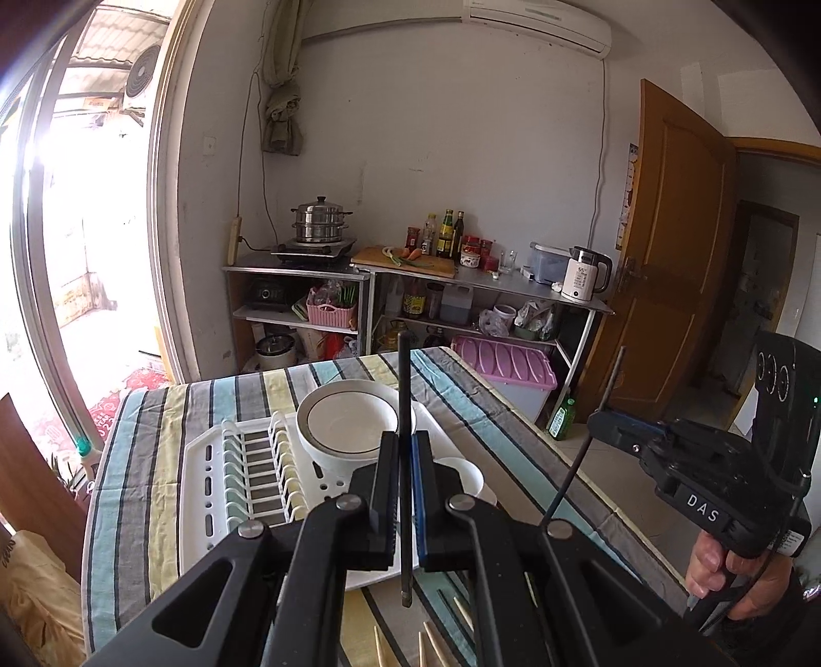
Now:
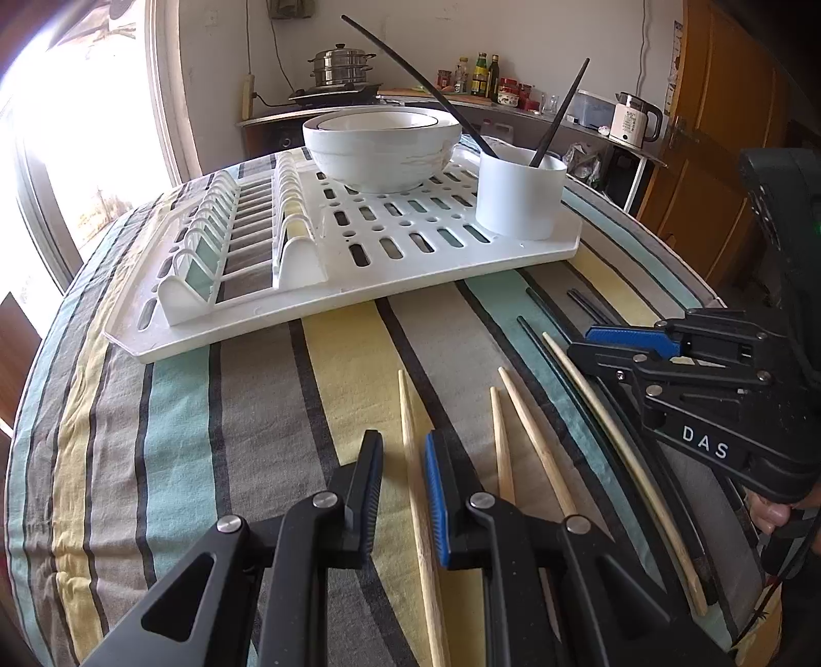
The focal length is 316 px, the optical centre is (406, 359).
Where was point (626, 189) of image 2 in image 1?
[576, 338]
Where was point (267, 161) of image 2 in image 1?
[259, 393]
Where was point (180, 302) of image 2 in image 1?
hidden
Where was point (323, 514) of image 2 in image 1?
on the gripper
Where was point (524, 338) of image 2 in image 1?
[440, 602]
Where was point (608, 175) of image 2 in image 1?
[561, 323]
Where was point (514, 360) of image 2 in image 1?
[433, 616]
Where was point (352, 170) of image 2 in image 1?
[336, 472]
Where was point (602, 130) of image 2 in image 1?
[555, 286]
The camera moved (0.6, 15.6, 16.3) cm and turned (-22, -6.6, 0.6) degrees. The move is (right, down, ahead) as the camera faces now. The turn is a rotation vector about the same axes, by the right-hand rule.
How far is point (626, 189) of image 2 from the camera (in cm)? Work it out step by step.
Same point in image 1: (576, 338)
Lens distortion: too large to triangulate
Estimated depth ≈ 103.5 cm
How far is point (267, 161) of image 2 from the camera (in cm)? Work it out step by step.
Same point in image 1: (259, 393)
Lens distortion: too large to triangulate
Estimated depth ≈ 38.5 cm
